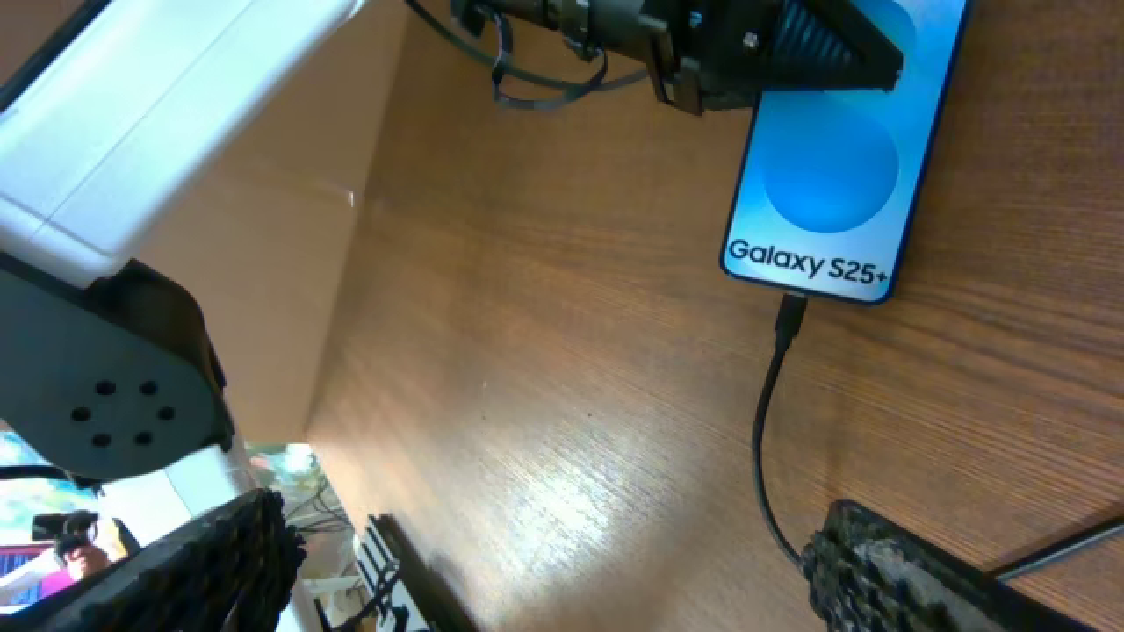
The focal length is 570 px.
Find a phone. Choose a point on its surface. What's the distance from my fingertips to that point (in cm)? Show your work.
Where the fingertips would meet: at (555, 523), depth ≈ 9.5 cm
Phone: at (836, 148), depth ≈ 26.1 cm
Forward = object depth - fingertip depth = 26.1 - 9.5 = 16.6 cm
Right of the fingertips ≈ 12.9 cm
Down from the fingertips ≈ -11.1 cm
Distance = sqrt(forward^2 + right^2 + down^2) = sqrt(16.6^2 + 12.9^2 + (-11.1)^2) = 23.8 cm
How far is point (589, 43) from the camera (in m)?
0.28
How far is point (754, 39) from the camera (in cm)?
24.4
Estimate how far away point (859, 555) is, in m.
0.08
